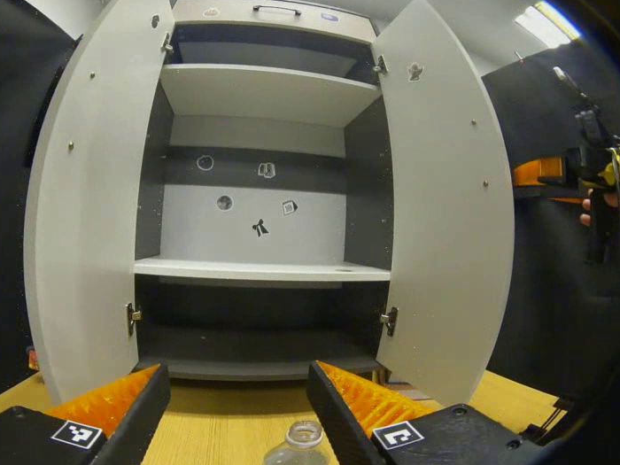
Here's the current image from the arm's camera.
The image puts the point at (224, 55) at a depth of fifty-seven centimetres.
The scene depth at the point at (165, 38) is thirty-seven centimetres.
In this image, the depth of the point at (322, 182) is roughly seventy-five centimetres.
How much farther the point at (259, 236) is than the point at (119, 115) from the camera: forty-four centimetres.
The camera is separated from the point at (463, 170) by thirty-four centimetres.
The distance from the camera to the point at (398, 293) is forty-nine centimetres.
